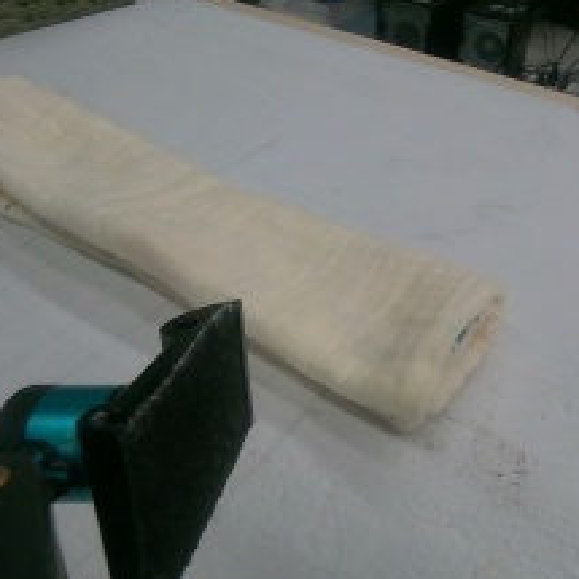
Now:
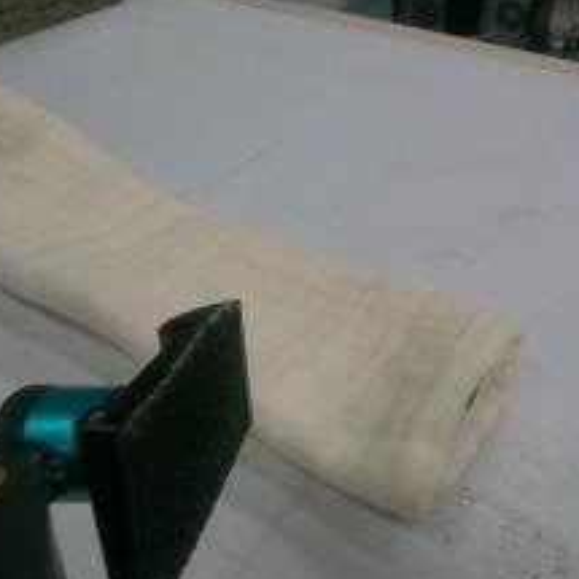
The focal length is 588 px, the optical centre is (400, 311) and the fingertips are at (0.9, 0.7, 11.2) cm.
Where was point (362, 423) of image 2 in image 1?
[372, 352]
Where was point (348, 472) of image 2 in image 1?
[360, 385]
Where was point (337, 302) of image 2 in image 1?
[351, 263]
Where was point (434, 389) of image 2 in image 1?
[432, 326]
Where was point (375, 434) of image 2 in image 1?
[382, 359]
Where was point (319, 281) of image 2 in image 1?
[335, 246]
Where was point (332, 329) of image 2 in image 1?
[346, 283]
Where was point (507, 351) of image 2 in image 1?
[490, 307]
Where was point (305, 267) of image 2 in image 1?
[324, 235]
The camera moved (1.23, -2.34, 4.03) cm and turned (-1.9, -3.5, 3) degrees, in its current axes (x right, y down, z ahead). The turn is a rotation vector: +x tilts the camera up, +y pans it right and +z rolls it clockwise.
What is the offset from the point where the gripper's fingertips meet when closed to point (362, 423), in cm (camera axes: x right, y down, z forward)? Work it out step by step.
Same point in image 1: (372, 352)
Lens distortion: small
With the camera's turn undone = (372, 352) rotated by (1.9, 3.5, -3) degrees = (410, 333)
Shift in y = 333 - 423 = -90 px
Pixels from centre = 333 - 311 = 22 px
Depth = (focal length * move down - pixels from centre * move ahead) / shift = (588 * (-2.34) - 22 * 4.03) / (-90) = (-1375.92 - 88.66) / (-90) = -1464.58 / (-90) = 16.3 cm
Right of the camera = (x - centre x) * depth / focal length = (362 - 400) * 16.3 / 588 = -1.1 cm
Down from the camera = (y - centre y) * depth / focal length = (423 - 311) * 16.3 / 588 = 3.1 cm
Offset = (right, down, depth) - fingertips = (-1.1, 3.1, 16.3) - (0.9, 0.7, 11.2) = (-2.0, 2.4, 5.1) cm
Between the fingers? no
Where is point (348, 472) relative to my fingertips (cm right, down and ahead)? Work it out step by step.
Same point in image 1: (360, 385)
Lens distortion: small
With the camera's turn undone = (360, 385) rotated by (1.9, 3.5, -3) degrees = (399, 366)
Shift in y = 366 - 472 = -106 px
Pixels from centre = 366 - 311 = 55 px
Depth = (focal length * move down - pixels from centre * move ahead) / shift = (588 * (-2.34) - 55 * 4.03) / (-106) = (-1375.92 - 221.65) / (-106) = -1597.57 / (-106) = 15.1 cm
Right of the camera = (x - centre x) * depth / focal length = (348 - 400) * 15.1 / 588 = -1.3 cm
Down from the camera = (y - centre y) * depth / focal length = (472 - 311) * 15.1 / 588 = 4.1 cm
Offset = (right, down, depth) - fingertips = (-1.3, 4.1, 15.1) - (0.9, 0.7, 11.2) = (-2.2, 3.4, 3.9) cm
Between the fingers? no
